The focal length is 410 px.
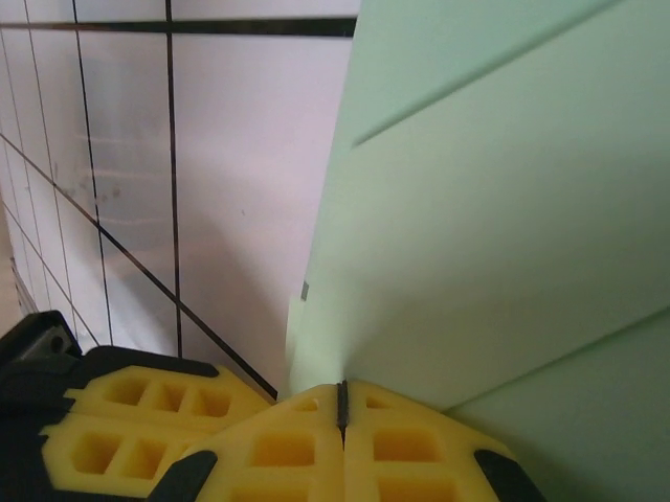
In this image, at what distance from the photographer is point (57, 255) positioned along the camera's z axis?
0.338m

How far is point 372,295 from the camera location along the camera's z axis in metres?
0.086

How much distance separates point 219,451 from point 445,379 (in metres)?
0.041

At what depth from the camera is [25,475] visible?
0.089 metres

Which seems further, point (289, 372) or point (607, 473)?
point (289, 372)

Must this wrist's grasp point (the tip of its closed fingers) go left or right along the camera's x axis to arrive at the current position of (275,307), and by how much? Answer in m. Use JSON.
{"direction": "left", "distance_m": 0.019}

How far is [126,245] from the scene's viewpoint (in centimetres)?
20.4

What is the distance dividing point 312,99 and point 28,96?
12.26 inches

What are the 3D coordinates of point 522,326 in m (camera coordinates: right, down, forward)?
(0.030, 0.011, 0.065)

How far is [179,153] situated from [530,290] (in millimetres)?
122

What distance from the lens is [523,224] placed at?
62 millimetres

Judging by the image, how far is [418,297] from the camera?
0.255 feet

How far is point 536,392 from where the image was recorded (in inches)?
2.60

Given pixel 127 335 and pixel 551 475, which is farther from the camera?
pixel 127 335

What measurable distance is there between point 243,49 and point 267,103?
16 millimetres

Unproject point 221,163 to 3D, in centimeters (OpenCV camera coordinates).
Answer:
(-3.4, -2.7, 12.4)

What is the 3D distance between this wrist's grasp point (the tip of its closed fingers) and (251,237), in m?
0.054

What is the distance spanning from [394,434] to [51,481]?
2.95 inches

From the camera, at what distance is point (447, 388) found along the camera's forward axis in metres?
0.077

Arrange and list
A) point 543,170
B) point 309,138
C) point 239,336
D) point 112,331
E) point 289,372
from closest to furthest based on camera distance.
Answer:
point 543,170, point 309,138, point 289,372, point 239,336, point 112,331

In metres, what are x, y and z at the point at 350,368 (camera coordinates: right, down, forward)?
(0.004, 0.026, 0.095)

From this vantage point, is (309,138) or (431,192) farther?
(309,138)

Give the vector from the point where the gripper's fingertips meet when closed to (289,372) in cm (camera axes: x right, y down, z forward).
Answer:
(-1.5, -0.2, 2.2)

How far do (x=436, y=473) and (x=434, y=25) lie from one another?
68 millimetres

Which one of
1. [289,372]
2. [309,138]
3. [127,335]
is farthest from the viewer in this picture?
[127,335]

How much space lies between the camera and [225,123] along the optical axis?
11.8 cm

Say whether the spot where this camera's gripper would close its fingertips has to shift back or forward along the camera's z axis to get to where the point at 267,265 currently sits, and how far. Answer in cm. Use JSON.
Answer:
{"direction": "forward", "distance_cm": 2.4}
